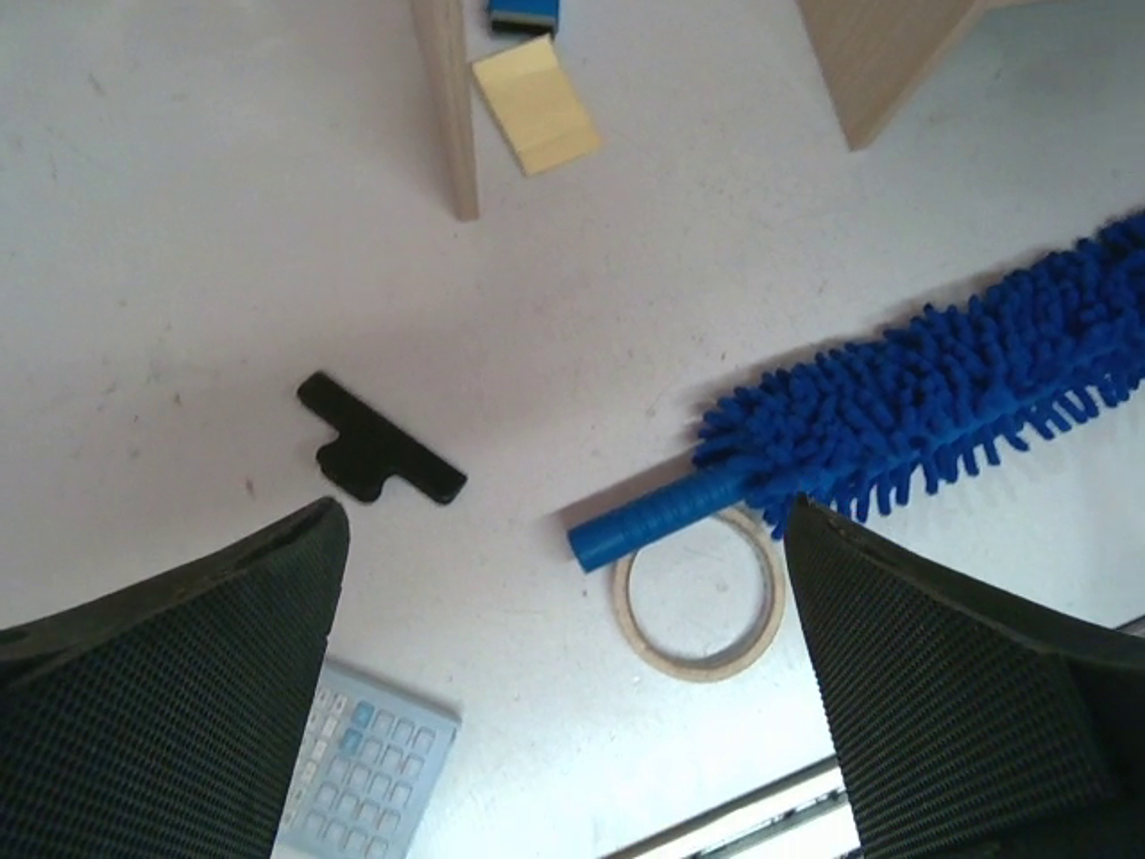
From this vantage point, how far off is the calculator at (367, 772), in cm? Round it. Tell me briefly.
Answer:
From where the picture was taken, the calculator at (367, 772) is about 33 cm away.
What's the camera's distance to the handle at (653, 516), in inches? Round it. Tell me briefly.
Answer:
From the lens, the handle at (653, 516) is about 14 in away.
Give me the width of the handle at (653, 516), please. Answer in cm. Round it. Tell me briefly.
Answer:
A grasp on the handle at (653, 516) requires a jaw opening of about 2 cm.
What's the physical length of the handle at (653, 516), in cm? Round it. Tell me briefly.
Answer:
The longest side of the handle at (653, 516) is approximately 9 cm.
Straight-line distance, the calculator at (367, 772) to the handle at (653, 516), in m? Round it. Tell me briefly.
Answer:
Measured point to point, the calculator at (367, 772) and the handle at (653, 516) are 0.18 m apart.
